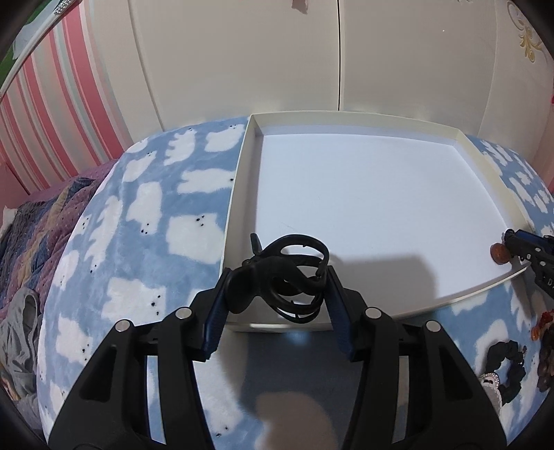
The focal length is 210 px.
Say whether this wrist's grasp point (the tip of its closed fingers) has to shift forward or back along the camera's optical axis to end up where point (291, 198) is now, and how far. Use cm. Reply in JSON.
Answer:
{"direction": "forward", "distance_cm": 6.5}

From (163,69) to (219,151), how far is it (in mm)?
191

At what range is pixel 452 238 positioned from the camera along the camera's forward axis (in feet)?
0.51

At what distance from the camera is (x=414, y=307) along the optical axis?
0.12 m

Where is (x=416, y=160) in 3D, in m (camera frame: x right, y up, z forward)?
(0.179, 0.078, 0.224)

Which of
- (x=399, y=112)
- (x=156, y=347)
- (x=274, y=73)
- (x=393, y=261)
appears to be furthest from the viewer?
(x=399, y=112)

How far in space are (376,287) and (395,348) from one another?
88mm

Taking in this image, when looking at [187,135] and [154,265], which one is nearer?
[154,265]

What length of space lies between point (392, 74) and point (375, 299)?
13.57 inches

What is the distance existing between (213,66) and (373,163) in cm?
27.1

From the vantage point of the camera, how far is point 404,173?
0.687ft

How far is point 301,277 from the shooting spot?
3.89 inches

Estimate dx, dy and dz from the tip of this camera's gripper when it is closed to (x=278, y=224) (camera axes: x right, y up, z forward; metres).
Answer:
(0.002, 0.032, 0.047)

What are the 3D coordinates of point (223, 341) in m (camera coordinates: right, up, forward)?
(-0.035, -0.078, 0.120)

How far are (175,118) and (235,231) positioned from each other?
0.29m

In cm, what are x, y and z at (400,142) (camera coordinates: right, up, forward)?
(17.2, 10.9, 24.7)

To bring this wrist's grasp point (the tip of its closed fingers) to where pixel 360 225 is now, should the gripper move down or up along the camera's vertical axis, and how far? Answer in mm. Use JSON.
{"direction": "up", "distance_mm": 31}

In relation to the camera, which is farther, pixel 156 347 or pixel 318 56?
pixel 318 56

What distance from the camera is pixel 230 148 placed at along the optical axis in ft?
0.83

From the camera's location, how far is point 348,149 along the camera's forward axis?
0.782ft

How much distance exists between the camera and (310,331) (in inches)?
4.80

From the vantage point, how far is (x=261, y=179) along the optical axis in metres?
0.21

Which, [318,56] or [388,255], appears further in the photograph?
[318,56]

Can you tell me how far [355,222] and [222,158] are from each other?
0.544 feet

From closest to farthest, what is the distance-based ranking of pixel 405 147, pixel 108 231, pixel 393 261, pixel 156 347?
pixel 156 347
pixel 393 261
pixel 108 231
pixel 405 147

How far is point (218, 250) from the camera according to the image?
0.16 metres

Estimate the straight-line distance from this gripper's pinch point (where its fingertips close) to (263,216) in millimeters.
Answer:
67
